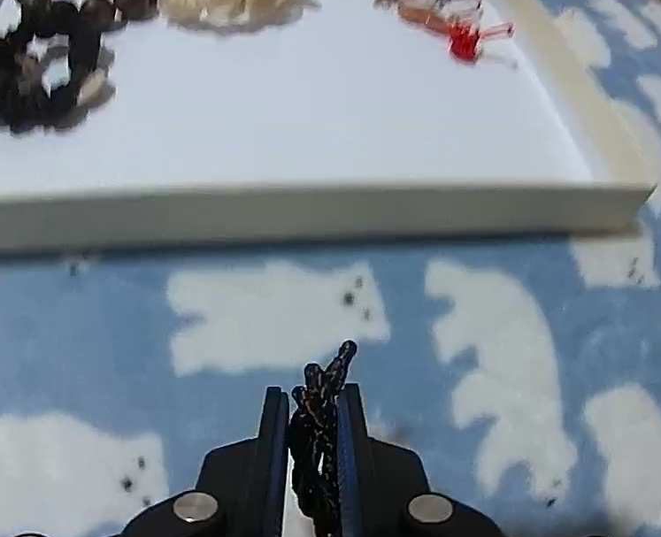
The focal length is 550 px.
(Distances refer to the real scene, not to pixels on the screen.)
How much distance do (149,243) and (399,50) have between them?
0.174 m

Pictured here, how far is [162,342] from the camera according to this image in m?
0.175

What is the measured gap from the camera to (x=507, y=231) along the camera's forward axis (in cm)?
21.9

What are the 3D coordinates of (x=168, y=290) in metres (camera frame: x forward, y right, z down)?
(0.185, -0.056, 0.008)

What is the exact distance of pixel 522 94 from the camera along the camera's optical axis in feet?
0.912

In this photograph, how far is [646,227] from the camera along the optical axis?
246mm

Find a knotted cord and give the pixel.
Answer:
[322,441]

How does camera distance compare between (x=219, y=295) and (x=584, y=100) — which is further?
(x=584, y=100)

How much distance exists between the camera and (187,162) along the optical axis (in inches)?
8.45

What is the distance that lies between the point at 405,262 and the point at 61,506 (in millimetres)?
150

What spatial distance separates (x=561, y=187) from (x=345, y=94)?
11.1 cm

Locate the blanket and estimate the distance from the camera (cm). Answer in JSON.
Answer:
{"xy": [46, 343], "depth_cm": 16.6}

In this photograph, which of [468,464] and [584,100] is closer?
[468,464]

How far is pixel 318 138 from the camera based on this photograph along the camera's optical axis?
233 mm

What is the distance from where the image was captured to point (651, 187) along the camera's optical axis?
0.209 meters

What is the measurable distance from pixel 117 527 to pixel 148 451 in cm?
2.6

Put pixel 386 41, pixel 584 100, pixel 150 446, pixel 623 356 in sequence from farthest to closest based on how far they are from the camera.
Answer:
pixel 386 41 > pixel 584 100 > pixel 623 356 > pixel 150 446

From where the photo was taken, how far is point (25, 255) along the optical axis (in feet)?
0.595

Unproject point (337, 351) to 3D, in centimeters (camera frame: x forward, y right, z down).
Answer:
(18.5, 0.2, 2.8)
